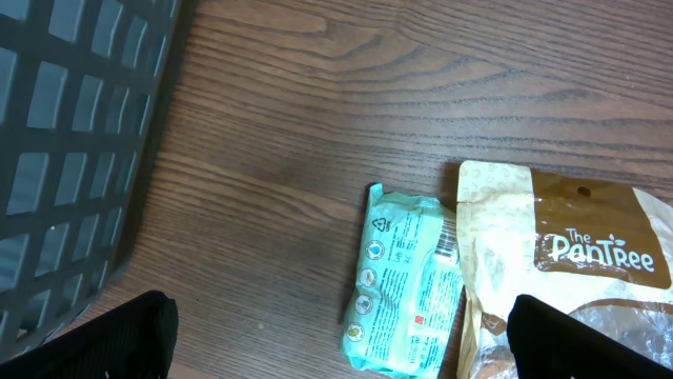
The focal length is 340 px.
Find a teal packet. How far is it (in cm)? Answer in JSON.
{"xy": [403, 306], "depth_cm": 22.6}
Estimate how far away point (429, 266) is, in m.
0.227
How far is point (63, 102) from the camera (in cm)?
14.2
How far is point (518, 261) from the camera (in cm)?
20.1
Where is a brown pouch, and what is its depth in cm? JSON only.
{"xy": [566, 237], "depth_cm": 19.8}
